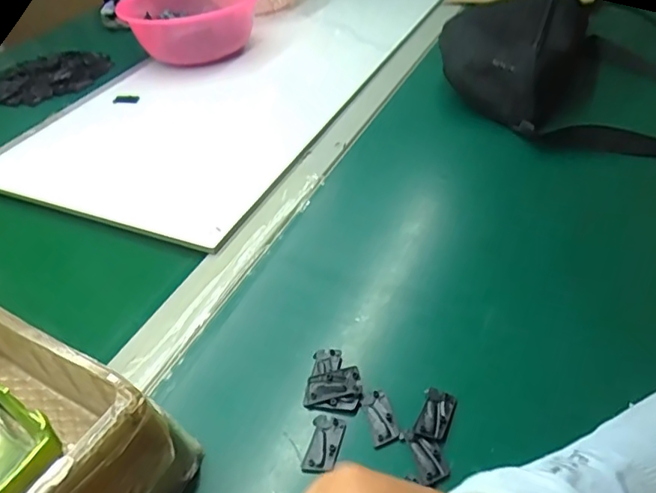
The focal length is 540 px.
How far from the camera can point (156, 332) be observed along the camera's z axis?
381 millimetres

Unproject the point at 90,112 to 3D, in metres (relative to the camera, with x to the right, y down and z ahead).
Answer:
(-0.292, -0.164, 0.651)

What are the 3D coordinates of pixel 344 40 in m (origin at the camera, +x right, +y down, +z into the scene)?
(0.024, -0.294, 0.767)

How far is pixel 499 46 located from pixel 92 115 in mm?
475

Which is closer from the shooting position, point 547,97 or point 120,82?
point 547,97

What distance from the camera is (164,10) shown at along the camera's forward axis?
76.8 cm

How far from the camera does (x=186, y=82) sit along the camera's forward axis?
0.724 meters

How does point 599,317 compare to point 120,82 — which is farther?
point 120,82

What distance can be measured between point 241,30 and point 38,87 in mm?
279

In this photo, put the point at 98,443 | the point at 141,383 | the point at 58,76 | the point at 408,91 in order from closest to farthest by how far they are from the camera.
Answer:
the point at 98,443
the point at 141,383
the point at 408,91
the point at 58,76

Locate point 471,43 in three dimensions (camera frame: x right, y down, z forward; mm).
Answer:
(144, -204, 543)

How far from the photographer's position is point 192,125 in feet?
2.457

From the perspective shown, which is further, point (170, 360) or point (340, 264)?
point (340, 264)

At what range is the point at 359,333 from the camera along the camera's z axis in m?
0.372

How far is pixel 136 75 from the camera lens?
67.8 cm

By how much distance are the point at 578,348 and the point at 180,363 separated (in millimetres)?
401

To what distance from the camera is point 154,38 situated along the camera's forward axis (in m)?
0.683

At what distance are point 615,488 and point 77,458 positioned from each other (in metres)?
0.196

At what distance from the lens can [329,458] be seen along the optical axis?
304 mm

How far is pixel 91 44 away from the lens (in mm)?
1166

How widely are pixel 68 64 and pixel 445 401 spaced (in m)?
0.687

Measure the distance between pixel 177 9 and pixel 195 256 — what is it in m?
0.489

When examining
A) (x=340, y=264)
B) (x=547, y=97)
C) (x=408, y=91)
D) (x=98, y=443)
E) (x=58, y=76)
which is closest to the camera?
(x=98, y=443)
